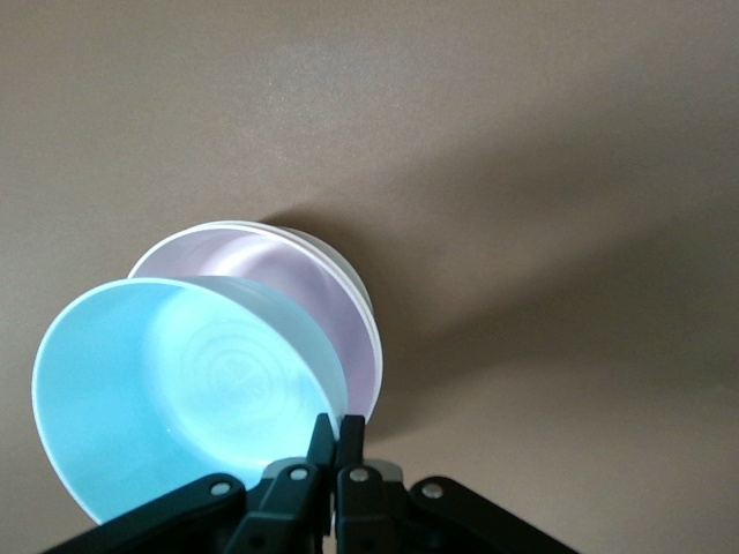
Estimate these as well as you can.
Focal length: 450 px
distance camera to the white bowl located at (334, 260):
21.8 cm.
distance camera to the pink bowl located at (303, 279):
22.3 cm.
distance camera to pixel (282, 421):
18.9 cm.
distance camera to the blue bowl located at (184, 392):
19.2 cm.
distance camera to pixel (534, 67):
18.5 cm.
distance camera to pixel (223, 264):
22.8 cm.
